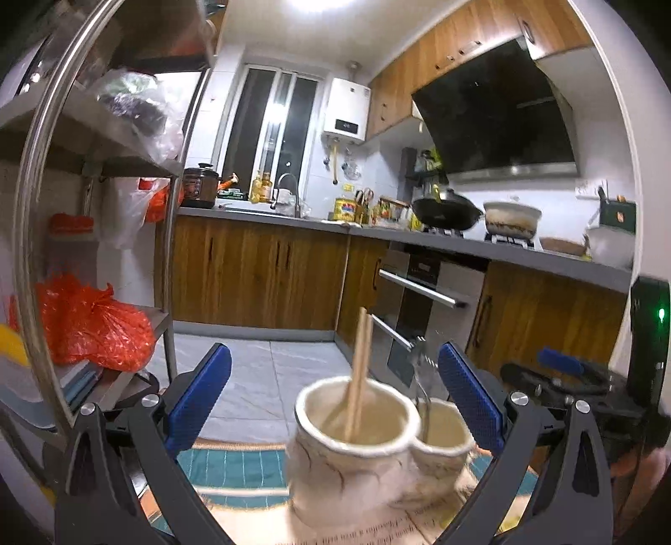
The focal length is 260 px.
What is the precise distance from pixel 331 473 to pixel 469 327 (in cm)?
66.9

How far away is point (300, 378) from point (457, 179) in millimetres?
1480

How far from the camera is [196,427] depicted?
0.235ft

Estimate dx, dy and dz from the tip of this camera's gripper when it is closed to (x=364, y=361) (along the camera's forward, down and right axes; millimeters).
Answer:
(60, 32, 25)

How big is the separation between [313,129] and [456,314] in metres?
2.02

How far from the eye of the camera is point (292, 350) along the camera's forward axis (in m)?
1.53

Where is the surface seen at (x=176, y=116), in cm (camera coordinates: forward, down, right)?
(37.3, -31.6, -30.9)

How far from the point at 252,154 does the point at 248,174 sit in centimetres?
18.7

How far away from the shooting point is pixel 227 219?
137.2 centimetres

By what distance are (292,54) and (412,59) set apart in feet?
3.88

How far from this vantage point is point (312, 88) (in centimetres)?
196.3

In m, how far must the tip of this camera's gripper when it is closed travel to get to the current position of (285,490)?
0.19

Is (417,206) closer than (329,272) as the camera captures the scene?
Yes

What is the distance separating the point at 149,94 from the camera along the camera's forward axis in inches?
10.53

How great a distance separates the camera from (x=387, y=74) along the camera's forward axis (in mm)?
1549

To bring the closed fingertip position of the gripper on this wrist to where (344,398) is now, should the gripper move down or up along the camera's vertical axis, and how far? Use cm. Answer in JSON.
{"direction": "down", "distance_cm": 6.1}

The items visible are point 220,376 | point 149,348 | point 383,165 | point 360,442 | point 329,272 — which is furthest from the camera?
point 383,165

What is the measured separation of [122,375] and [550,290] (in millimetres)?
887

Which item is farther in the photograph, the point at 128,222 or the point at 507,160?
the point at 507,160

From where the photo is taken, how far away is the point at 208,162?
1624mm

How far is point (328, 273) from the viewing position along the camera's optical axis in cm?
162.6

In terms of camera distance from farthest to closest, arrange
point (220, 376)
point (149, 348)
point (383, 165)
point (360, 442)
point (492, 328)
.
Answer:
point (383, 165) > point (492, 328) > point (149, 348) > point (360, 442) > point (220, 376)

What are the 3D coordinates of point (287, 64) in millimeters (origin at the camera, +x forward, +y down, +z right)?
(1769, -1945, -408)

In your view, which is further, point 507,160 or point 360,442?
point 507,160

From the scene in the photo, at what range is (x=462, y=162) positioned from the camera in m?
1.25

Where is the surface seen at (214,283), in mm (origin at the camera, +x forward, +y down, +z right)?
(1419, 48, -698)

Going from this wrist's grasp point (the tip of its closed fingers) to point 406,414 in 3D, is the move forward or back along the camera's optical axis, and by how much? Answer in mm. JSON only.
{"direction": "forward", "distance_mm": 26}
